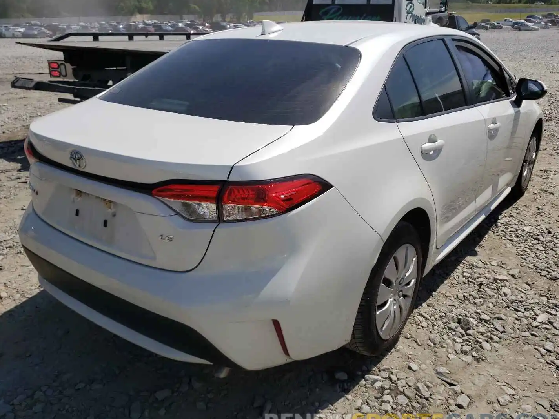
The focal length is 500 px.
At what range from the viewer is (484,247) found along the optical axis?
3993 mm

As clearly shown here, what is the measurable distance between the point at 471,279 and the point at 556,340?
0.73m

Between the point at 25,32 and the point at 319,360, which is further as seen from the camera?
the point at 25,32

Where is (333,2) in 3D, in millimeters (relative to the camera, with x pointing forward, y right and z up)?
(8608, 934, 3580)

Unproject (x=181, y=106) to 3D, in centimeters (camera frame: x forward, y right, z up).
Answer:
(239, -47, 50)

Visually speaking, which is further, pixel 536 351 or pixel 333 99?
pixel 536 351

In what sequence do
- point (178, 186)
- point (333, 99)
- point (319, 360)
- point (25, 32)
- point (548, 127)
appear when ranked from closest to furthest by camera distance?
point (178, 186) → point (333, 99) → point (319, 360) → point (548, 127) → point (25, 32)

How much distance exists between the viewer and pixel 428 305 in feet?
10.5

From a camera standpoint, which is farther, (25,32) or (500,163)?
(25,32)

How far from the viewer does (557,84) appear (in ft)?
42.6

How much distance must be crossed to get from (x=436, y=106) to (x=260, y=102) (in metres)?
1.13

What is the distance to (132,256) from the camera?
198 centimetres

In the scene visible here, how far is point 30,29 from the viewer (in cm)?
4858

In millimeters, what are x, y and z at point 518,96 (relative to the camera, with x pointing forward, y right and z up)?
(3907, 1868, 887)

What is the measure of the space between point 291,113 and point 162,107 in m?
0.68

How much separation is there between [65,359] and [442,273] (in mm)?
2538

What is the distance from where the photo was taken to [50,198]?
2.28 m

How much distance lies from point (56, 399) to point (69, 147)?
4.00 feet

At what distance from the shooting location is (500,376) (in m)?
2.57

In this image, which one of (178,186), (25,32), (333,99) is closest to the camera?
(178,186)

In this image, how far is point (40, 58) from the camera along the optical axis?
2284cm

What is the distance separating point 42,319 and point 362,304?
1947 mm

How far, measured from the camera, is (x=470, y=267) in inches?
145
